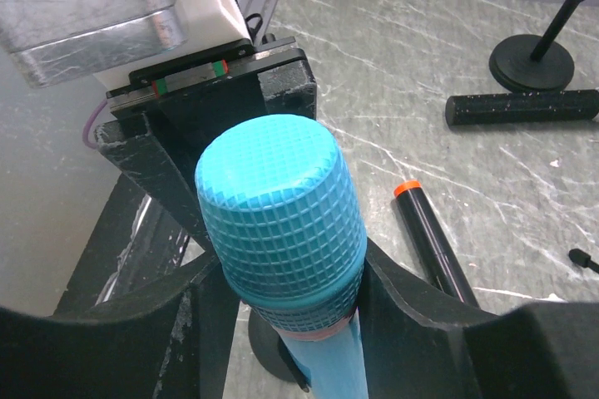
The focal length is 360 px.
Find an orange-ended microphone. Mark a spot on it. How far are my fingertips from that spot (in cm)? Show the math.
Where the fingertips would meet: at (297, 243), depth ≈ 14.9 cm
Orange-ended microphone: at (440, 263), depth ≈ 37.4 cm
Ahead = object depth − fingertip depth = 37.4 − 14.9 = 22.5 cm
Right of the fingertips ≈ 14.0 cm
Down from the fingertips ≈ 5.0 cm
Distance = √(ahead² + right² + down²) = √(22.5² + 14.0² + 5.0²) = 27.0 cm
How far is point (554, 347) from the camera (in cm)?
3.1
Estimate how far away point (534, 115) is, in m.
0.466
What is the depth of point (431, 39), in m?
0.569
